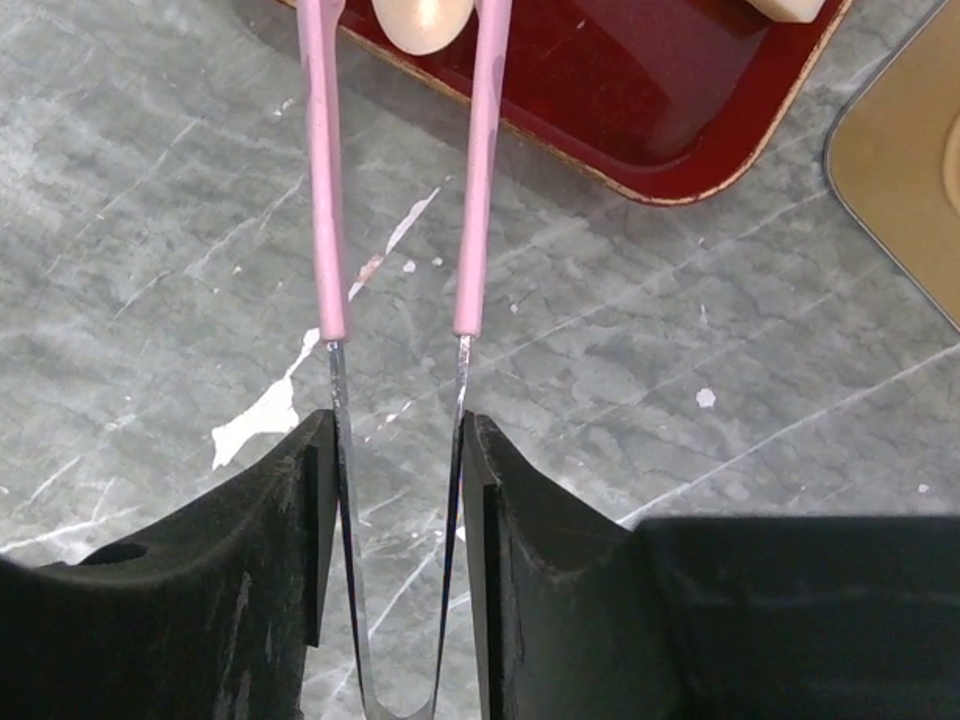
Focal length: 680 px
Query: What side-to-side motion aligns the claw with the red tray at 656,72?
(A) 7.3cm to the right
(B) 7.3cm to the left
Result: (A)
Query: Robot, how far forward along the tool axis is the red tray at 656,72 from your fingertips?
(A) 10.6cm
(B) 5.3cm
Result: (A)
